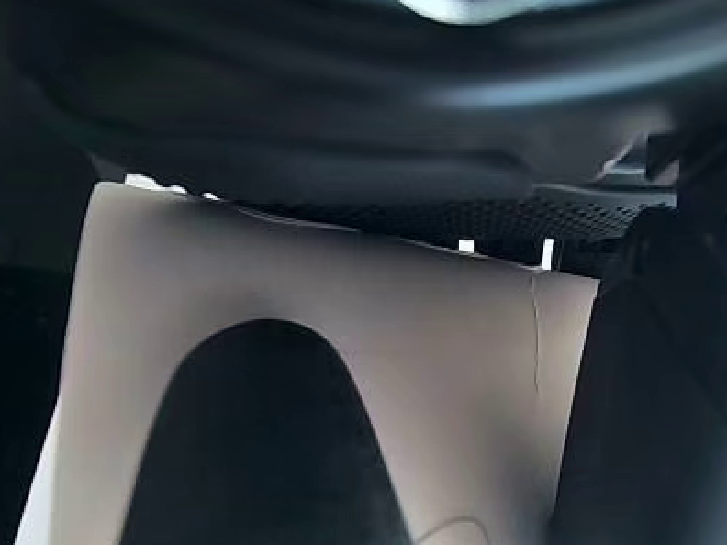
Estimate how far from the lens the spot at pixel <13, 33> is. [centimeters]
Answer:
5.6 cm
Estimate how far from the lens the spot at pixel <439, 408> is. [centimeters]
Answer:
8.3 cm
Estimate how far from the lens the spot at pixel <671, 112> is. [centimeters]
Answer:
5.1 cm
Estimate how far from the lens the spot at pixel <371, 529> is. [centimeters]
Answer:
7.0 cm
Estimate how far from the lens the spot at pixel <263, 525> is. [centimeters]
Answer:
7.2 cm
